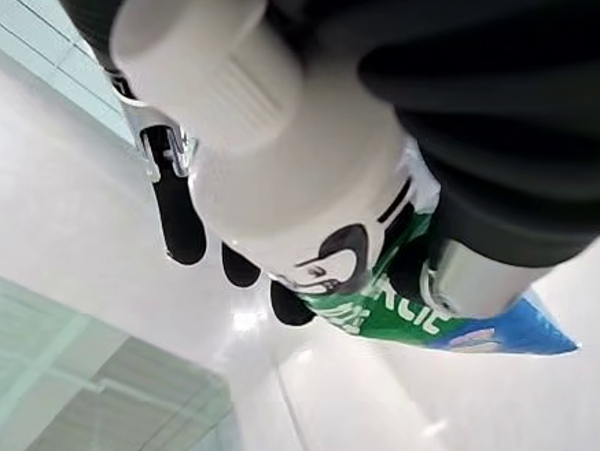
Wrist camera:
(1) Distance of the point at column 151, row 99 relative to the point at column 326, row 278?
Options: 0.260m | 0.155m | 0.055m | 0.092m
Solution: 0.055m
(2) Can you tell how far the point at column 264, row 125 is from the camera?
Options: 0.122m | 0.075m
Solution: 0.075m
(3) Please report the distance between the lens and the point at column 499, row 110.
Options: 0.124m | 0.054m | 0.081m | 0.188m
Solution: 0.054m
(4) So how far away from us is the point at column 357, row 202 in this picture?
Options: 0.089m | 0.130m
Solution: 0.089m
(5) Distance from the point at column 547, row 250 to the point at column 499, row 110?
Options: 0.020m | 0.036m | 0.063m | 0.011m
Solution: 0.036m
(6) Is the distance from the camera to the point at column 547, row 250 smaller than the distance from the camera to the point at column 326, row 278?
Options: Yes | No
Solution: Yes
